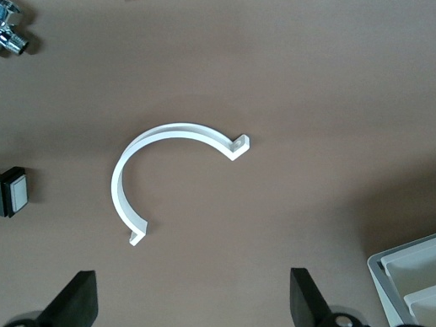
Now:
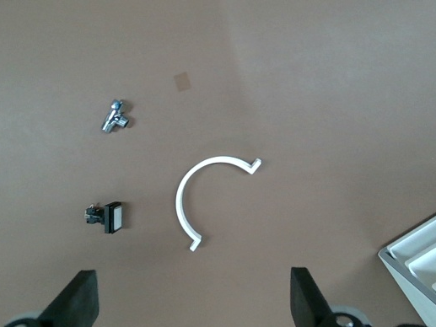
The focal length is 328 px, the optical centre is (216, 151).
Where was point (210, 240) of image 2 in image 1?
[159, 232]
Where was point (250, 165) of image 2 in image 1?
[232, 146]
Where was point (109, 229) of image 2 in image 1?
[4, 211]
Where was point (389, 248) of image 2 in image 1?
[381, 257]
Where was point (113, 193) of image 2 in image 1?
[10, 154]
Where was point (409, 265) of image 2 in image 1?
[409, 301]
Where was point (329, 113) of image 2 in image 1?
[369, 81]
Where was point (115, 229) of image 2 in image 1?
[16, 210]
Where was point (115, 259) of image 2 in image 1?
[20, 238]
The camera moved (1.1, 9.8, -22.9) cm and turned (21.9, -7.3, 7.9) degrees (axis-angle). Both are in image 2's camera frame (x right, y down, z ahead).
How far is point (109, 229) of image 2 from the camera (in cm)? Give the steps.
Match in image 1: (4, 211)
Lens distortion: small
Without the rotation = (4, 211) rotated by (-21.9, 7.3, -7.9) degrees = (49, 378)
Shift in y = 378 - 229 = 149 px
Pixels from centre = 378 - 151 = 227 px
Depth = (focal length * move down - pixels from centre * move ahead) / shift = (328 * 9.8 - 227 * (-22.9)) / 149 = (3214.4 - (-5198.3)) / 149 = 8412.7 / 149 = 56.5 cm
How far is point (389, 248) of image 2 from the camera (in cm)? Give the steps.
Match in image 1: (381, 257)
Lens distortion: small
Without the rotation = (381, 257) rotated by (-21.9, 7.3, -7.9) degrees = (514, 405)
Shift in y = 405 - 248 = 157 px
Pixels from centre = 405 - 151 = 254 px
Depth = (focal length * move down - pixels from centre * move ahead) / shift = (328 * 9.8 - 254 * (-22.9)) / 157 = (3214.4 - (-5816.6)) / 157 = 9031 / 157 = 57.5 cm
